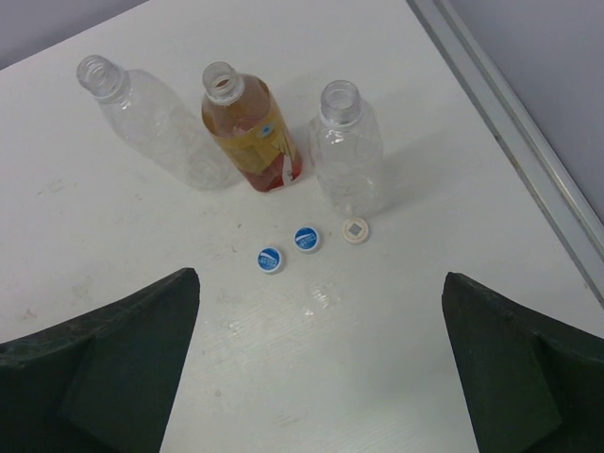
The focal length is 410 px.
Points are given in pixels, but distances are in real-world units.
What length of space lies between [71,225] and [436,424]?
0.478 meters

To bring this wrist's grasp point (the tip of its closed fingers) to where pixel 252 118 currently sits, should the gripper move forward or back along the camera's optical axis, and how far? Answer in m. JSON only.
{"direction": "forward", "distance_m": 0.201}

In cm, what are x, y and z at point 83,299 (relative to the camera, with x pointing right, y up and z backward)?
(-25.5, -8.6, -49.3)

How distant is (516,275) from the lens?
0.420 m

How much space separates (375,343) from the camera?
0.428 metres

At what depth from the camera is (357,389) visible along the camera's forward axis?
420 millimetres

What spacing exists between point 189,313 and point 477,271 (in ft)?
1.204

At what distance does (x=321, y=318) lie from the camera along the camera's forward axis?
44.3cm

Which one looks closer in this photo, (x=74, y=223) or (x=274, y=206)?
(x=274, y=206)

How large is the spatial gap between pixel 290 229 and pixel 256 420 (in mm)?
206

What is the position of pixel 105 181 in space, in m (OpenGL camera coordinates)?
(-0.246, 0.056, -0.527)

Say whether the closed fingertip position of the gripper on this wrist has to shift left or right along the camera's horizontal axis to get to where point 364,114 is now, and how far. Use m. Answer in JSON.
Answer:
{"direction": "right", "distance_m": 0.038}

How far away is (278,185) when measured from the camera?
479 mm

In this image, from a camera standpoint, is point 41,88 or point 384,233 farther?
point 41,88

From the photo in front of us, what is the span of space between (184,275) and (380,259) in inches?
13.22

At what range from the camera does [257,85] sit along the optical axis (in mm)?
353

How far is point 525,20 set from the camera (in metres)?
0.435

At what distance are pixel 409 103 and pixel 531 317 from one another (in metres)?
0.434

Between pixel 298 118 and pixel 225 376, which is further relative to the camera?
pixel 298 118

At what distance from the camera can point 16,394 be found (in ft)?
0.209

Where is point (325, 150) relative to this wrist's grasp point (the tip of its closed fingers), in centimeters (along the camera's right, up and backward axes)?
(1.2, 7.6, -16.2)

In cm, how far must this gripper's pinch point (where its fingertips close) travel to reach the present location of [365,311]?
30.3

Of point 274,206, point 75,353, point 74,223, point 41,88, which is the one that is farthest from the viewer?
point 41,88

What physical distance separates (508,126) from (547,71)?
2.79 inches

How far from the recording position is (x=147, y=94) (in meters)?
0.341

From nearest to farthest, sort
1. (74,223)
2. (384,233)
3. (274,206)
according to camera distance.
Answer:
(384,233), (274,206), (74,223)

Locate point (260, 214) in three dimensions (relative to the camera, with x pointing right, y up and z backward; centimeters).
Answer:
(-4.8, 1.4, -48.3)
